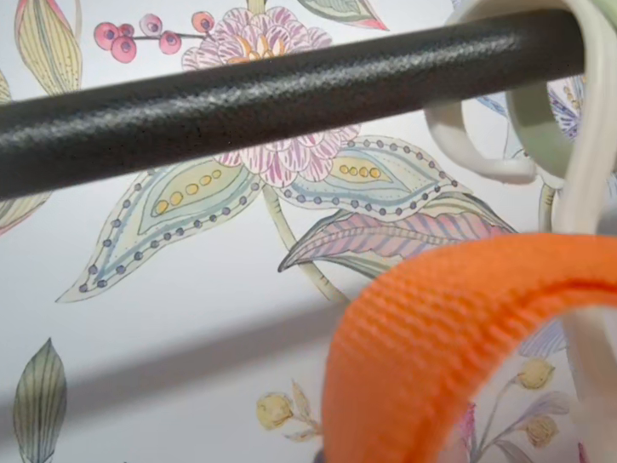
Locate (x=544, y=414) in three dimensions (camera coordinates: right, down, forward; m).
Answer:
(0.133, 0.094, 0.326)

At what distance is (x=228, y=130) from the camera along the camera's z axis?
0.110m

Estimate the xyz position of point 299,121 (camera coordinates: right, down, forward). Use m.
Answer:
(-0.002, -0.021, 0.114)

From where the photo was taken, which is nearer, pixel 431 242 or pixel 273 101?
pixel 273 101

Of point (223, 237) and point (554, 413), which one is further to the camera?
point (554, 413)

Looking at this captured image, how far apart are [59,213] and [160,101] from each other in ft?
0.648

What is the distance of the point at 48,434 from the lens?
10.88 inches

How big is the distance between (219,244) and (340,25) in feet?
0.437

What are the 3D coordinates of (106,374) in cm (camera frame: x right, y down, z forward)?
(-9.2, 5.9, 28.2)

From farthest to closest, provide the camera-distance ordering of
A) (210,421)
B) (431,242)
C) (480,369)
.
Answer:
(431,242), (210,421), (480,369)

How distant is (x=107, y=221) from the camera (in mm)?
287

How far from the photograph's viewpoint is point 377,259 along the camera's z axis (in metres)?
0.314

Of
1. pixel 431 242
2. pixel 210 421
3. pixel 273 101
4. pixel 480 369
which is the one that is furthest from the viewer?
pixel 431 242

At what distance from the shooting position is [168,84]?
0.108 meters

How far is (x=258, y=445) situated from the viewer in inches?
11.58

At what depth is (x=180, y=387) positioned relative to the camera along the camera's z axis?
0.289m

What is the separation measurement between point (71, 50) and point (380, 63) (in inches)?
8.85

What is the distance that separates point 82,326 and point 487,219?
0.219 metres

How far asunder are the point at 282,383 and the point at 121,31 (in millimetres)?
187

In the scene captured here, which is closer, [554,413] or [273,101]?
[273,101]

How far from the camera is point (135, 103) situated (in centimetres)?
10.6

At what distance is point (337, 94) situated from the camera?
0.372 ft

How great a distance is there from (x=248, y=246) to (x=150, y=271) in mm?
48
